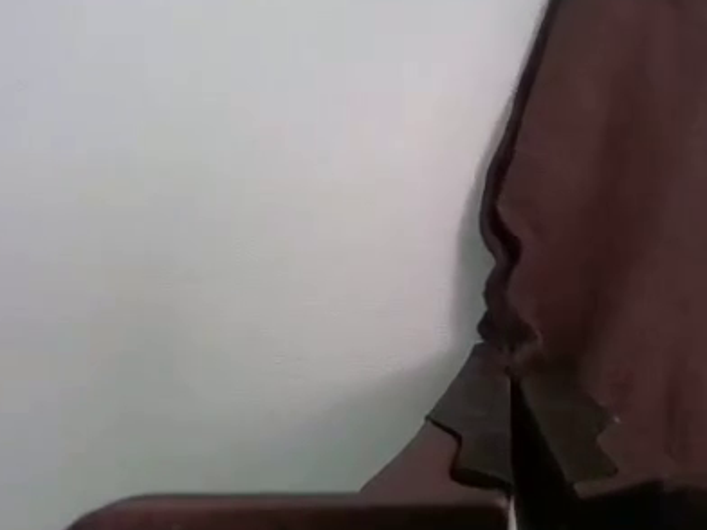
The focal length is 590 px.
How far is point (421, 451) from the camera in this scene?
6.6 centimetres

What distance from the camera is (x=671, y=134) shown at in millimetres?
137

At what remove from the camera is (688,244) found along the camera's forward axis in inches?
5.30

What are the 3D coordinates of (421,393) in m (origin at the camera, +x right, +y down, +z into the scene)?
(0.013, 0.025, 0.113)

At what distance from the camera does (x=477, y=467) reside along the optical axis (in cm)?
6.1

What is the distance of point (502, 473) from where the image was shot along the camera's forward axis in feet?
0.195

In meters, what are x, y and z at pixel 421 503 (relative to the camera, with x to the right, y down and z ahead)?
(0.004, 0.014, 0.035)

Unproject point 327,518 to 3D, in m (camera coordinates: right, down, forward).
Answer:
(-0.001, 0.015, 0.035)

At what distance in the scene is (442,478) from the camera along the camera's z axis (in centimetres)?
5.9

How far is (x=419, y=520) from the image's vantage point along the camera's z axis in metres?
0.034

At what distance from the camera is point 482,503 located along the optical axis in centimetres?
3.4

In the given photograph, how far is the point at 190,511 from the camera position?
0.036 metres
